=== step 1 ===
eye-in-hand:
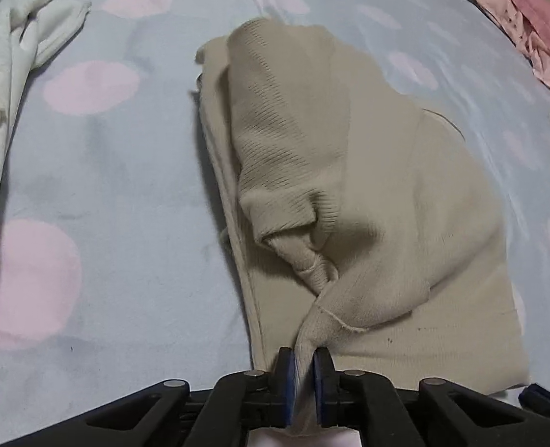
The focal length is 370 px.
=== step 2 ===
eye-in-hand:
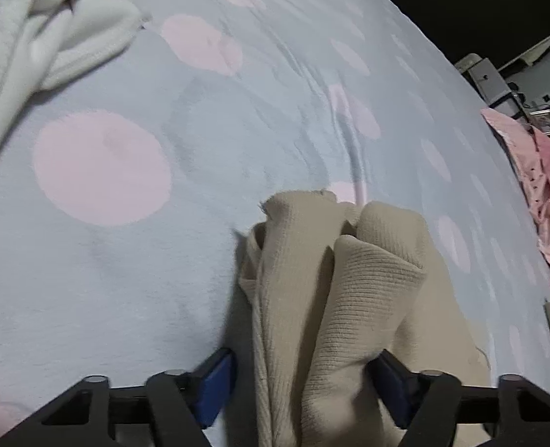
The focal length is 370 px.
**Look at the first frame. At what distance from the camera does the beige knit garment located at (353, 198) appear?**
166 mm.

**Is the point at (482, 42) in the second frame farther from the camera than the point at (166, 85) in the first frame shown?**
Yep.

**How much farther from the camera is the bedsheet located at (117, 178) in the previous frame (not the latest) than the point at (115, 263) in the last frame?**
52 mm.

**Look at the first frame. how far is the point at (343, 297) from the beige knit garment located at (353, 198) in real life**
45 mm.

